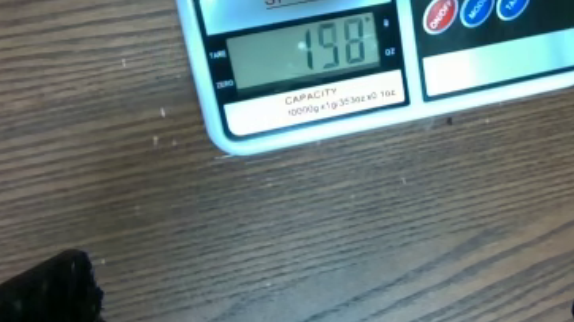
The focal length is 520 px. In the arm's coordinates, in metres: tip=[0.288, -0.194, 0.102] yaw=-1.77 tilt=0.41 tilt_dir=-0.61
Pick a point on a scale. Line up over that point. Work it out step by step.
Scale: pixel (316, 51)
Spot straight below the gripper: (301, 160)
Gap right in the image ≈ 0.003 m
Gap up in the image ≈ 0.044 m
Image right, in the arm's axes = (cos(yaw), sin(yaw)) = (cos(-1.77), sin(-1.77)) = (-0.198, -0.980)
Image up, in the arm's axes = (-sin(yaw), cos(yaw)) = (0.980, -0.198)
Move = gap right × image right + gap up × image up = 0.003 × (-0.198, -0.980) + 0.044 × (0.980, -0.198) = (0.043, -0.012) m
Goal = tip + move = (0.288, -0.194) + (0.043, -0.012) = (0.331, -0.206) m
Distance to move = √(0.043² + (-0.012)²) = 0.045 m
Lined up to begin with (within 0.02 m)? 0.045 ≥ 0.02, so no
